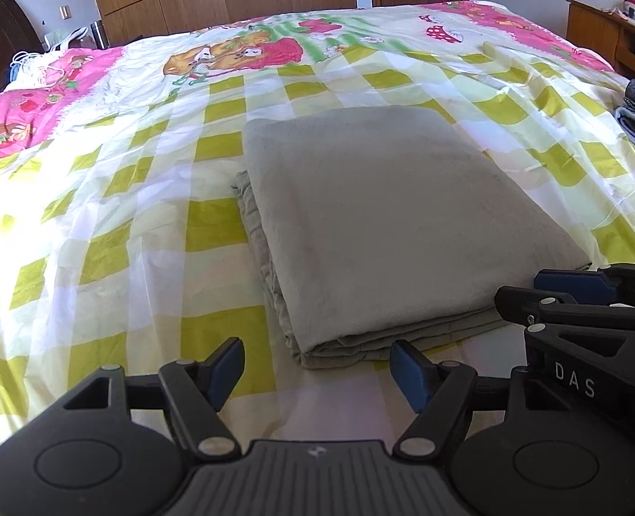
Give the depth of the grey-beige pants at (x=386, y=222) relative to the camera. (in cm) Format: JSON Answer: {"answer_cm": 20.4}
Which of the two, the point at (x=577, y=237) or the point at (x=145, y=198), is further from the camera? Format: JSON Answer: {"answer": "point at (x=145, y=198)"}
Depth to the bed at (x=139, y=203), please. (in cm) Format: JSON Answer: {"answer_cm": 28.9}
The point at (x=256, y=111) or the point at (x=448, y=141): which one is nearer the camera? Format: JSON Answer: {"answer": "point at (x=448, y=141)"}
